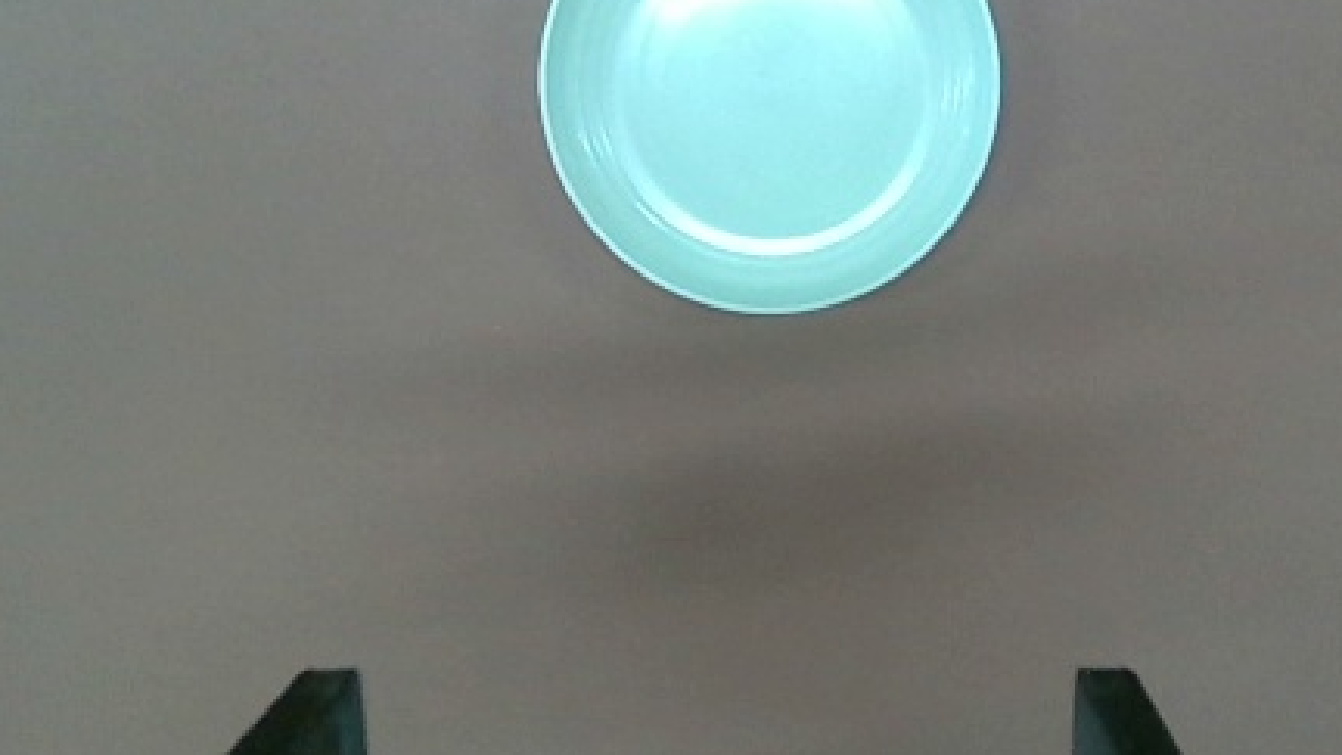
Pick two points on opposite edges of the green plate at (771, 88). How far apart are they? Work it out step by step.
Real size ≈ 19.5 cm
Edges: (542, 80), (998, 80)
Size in the image = 998 - 542 = 456 px
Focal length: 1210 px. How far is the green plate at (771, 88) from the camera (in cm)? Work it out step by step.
Distance from the camera = focal length × real size / size in the image = 1210 × 19.5 / 456 = 51.7 cm
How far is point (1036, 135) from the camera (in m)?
0.542
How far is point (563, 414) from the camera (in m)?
0.562
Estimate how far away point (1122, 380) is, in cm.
55.9
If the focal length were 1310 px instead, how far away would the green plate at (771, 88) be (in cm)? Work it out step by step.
Distance from the camera = focal length × real size / size in the image = 1310 × 19.5 / 456 = 56.0 cm
